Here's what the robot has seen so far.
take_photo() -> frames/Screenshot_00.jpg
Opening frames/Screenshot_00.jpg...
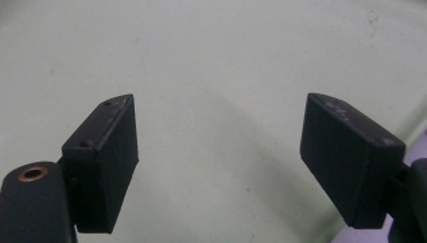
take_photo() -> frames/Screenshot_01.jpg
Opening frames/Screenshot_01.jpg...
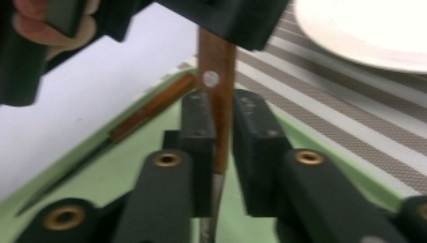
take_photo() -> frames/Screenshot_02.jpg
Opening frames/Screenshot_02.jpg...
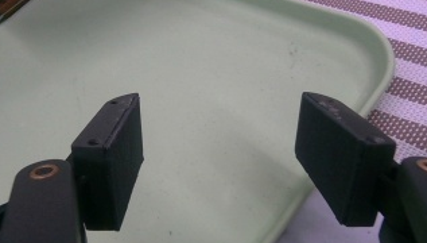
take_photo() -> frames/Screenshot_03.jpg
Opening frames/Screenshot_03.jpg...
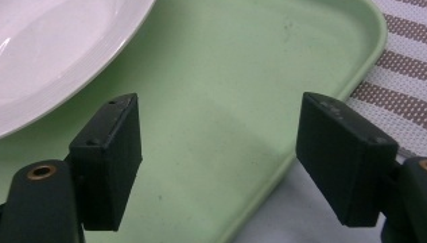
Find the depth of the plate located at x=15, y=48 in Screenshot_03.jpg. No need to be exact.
22cm

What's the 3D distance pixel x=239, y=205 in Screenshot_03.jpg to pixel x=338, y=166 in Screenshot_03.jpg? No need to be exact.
5cm

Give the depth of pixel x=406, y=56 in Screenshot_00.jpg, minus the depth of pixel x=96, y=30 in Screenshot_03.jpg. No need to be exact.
-6cm

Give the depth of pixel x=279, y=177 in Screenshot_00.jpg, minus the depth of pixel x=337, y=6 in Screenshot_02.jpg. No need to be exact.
-5cm

